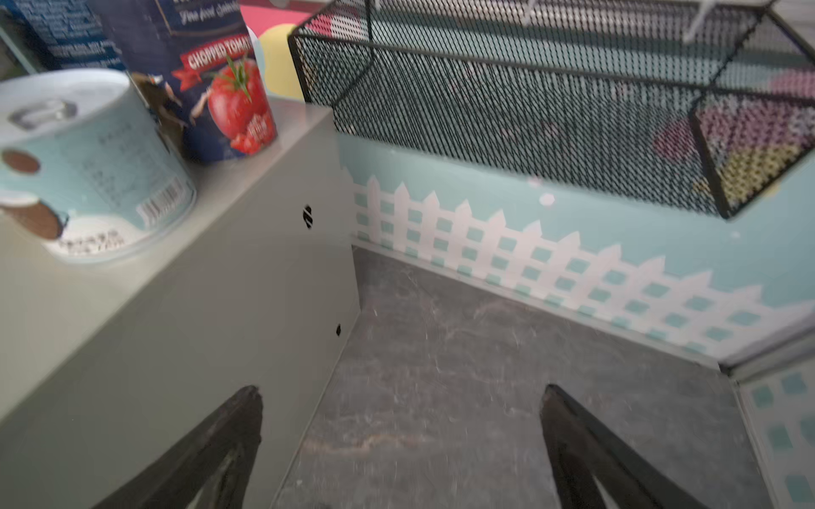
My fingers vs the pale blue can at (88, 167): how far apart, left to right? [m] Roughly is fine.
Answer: Left: 0.14 meters
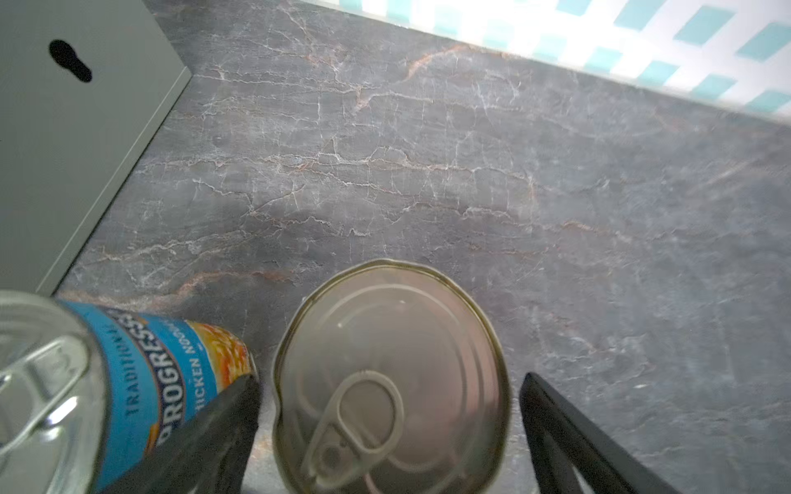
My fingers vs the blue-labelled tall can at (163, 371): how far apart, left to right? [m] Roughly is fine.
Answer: Left: 0.08 meters
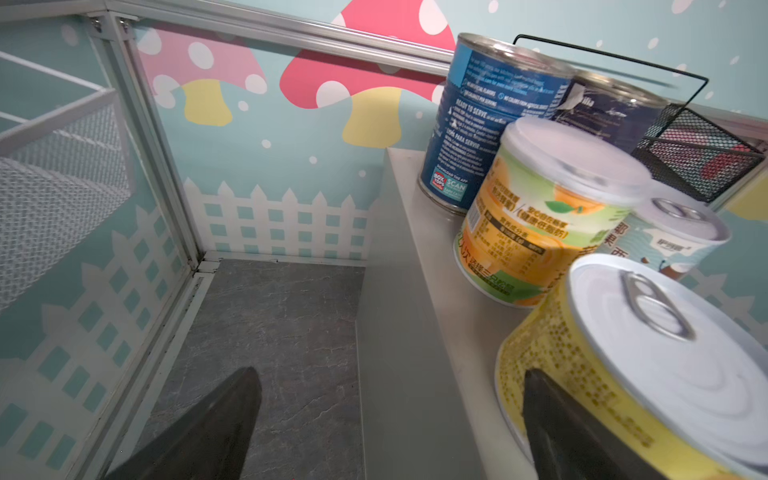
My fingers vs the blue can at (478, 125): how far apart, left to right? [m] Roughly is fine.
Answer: Right: 0.06 meters
